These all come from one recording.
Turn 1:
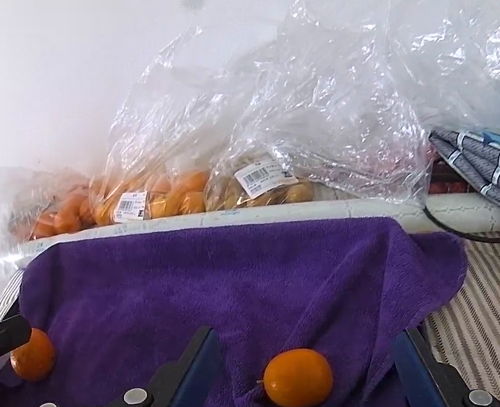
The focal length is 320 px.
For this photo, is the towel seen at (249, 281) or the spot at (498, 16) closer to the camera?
spot at (498, 16)
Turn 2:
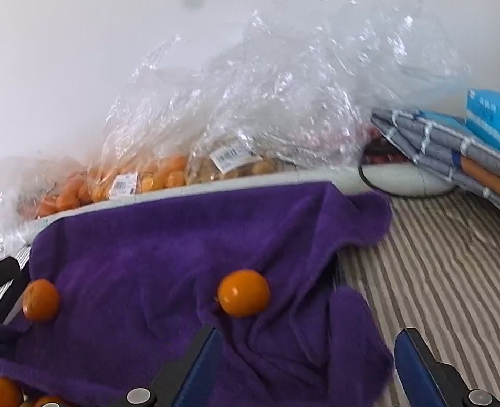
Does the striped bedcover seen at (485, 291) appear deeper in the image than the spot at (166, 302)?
No.
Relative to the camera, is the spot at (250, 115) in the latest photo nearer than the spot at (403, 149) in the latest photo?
No.
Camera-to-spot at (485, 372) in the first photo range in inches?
4.9
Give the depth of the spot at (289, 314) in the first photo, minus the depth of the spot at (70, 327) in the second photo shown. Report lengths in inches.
-1.9
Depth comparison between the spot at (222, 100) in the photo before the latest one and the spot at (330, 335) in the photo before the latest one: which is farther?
spot at (222, 100) in the photo before the latest one
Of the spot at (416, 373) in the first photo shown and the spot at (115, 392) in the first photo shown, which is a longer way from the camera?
spot at (115, 392) in the first photo shown
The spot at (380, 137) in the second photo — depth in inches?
13.1
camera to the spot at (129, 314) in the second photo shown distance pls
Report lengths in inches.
9.3
